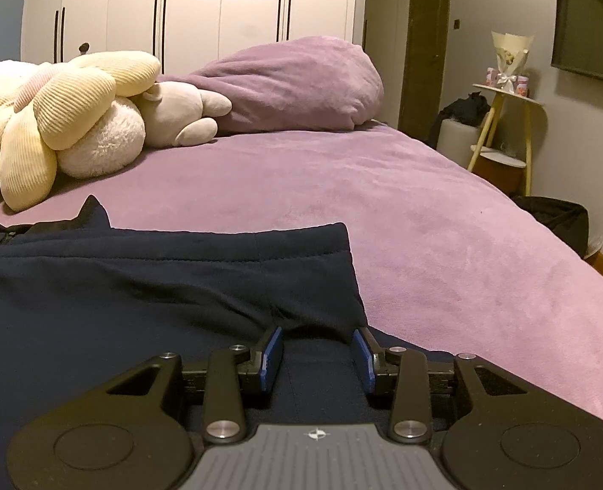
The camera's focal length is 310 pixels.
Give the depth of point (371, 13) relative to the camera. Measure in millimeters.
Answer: 2893 millimeters.
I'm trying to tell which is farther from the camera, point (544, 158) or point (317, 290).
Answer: Point (544, 158).
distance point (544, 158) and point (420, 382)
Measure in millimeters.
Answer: 2076 millimeters.
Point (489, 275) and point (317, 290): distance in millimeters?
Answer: 164 millimeters.
